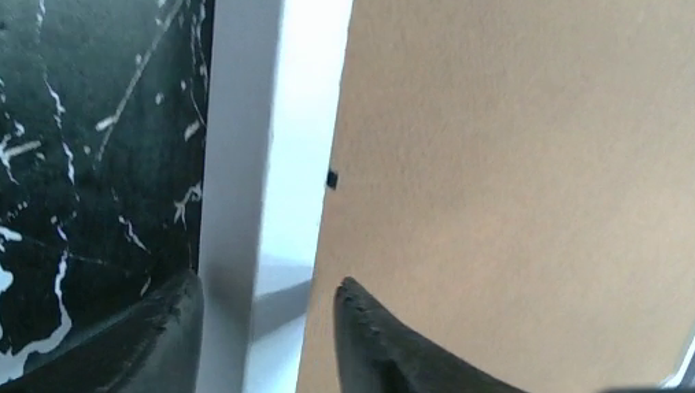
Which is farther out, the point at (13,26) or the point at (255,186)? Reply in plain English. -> Seen from the camera, of the point at (13,26) and the point at (255,186) the further one is the point at (255,186).
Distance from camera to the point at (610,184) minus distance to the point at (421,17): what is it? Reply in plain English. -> The camera's distance to the point at (610,184) is greater than its distance to the point at (421,17) by 4.8 in.
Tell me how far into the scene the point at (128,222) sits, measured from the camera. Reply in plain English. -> From the viewpoint of this photo, the point at (128,222) is 5.3 in away.
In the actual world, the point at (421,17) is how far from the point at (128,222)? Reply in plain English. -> The point at (421,17) and the point at (128,222) are 3.4 in apart.
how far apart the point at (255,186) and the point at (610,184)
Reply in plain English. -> A string stretched from the point at (255,186) to the point at (610,184) would measure 7.8 in.
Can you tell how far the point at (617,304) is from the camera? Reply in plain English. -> Relative to the camera, the point at (617,304) sits at a depth of 13.6 in.
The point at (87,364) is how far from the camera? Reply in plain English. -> The distance from the camera to the point at (87,364) is 3.2 in.
